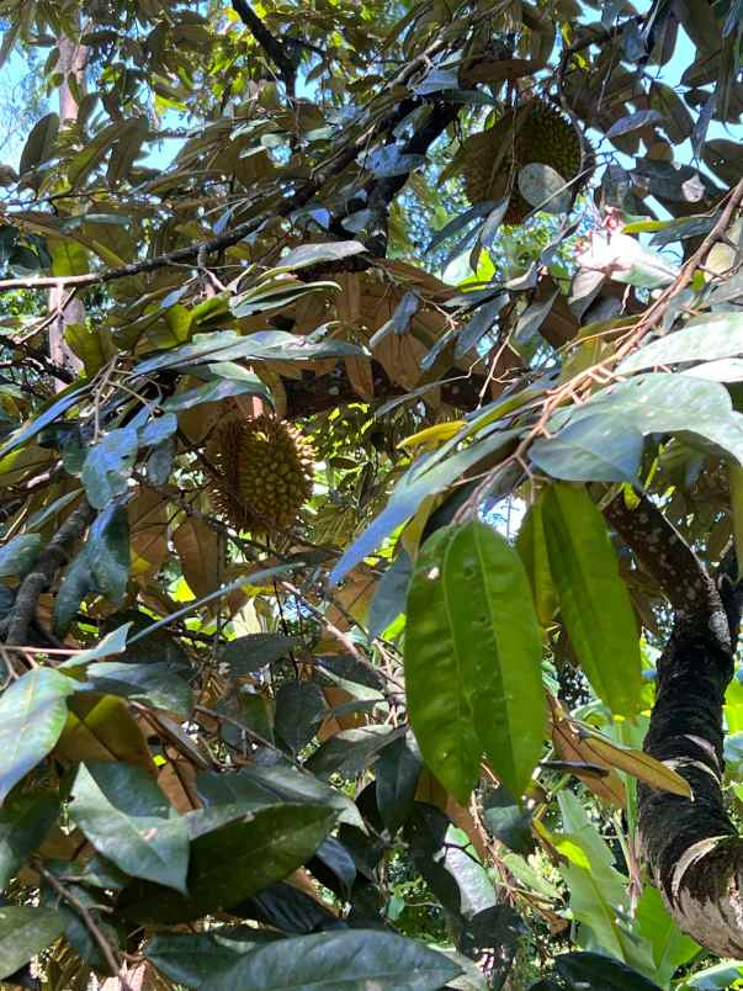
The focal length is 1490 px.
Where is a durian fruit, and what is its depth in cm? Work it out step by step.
Pixel: (519, 152)
Opposite edges: (465, 185), (574, 125)
Apparent size = sqrt((574 - 465)^2 + (185 - 125)^2) = 124 px
Physical size ≈ 16.9 cm
Depth = focal length * physical size / apparent size = 1490 * 16.9 / 124 = 203.1 cm
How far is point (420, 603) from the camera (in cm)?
109.1
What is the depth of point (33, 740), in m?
1.106
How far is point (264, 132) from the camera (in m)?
2.022
